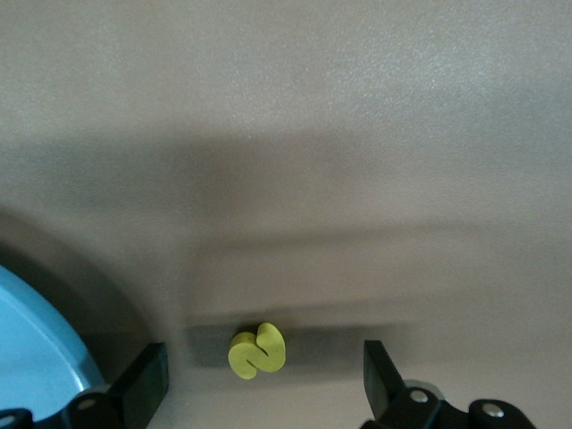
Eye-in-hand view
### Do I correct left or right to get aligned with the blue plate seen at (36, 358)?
left

